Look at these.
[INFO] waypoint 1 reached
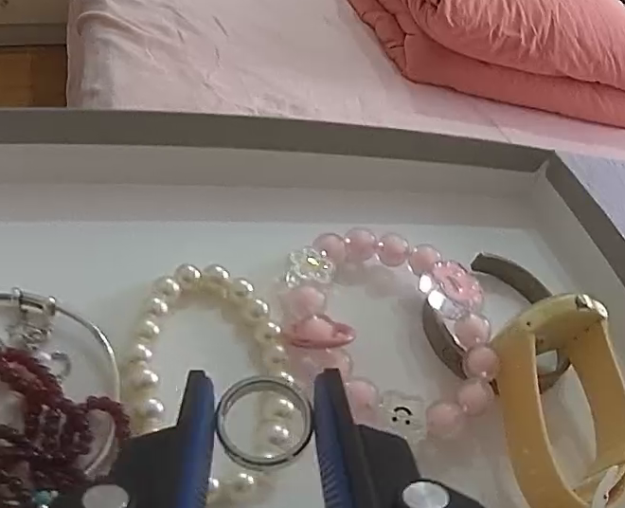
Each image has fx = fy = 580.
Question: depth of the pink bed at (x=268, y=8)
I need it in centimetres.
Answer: Estimated at 114.7 centimeters.

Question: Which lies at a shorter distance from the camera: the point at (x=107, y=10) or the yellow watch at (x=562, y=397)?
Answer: The yellow watch at (x=562, y=397) is nearer.

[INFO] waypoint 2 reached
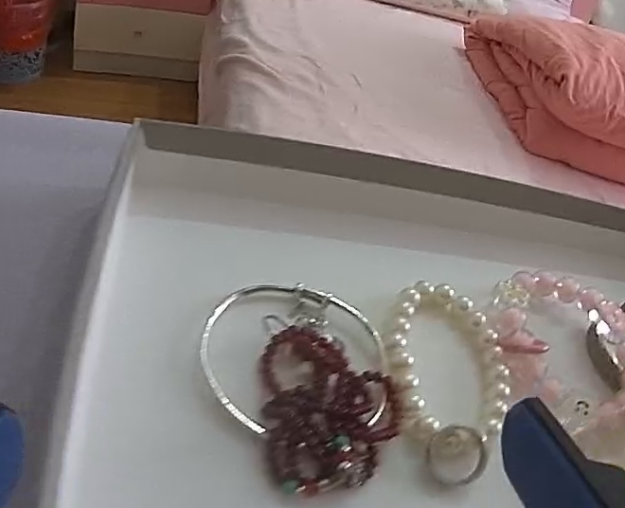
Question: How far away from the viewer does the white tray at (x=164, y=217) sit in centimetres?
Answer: 24.6 centimeters.

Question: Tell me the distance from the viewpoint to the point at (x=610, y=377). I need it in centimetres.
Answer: 23.8 centimeters from the camera.

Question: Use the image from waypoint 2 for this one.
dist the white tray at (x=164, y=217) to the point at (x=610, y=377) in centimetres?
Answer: Straight line: 21.4 centimeters.

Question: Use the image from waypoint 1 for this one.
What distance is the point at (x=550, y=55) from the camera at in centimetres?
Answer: It's about 104.8 centimeters away.

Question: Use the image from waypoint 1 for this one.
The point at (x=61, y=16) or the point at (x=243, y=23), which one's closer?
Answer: It looks like the point at (x=243, y=23) is nearer.

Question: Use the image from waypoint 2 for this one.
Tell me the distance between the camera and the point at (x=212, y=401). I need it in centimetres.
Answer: 18.7 centimeters from the camera.

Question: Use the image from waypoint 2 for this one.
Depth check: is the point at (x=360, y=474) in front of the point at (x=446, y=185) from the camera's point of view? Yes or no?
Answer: Yes

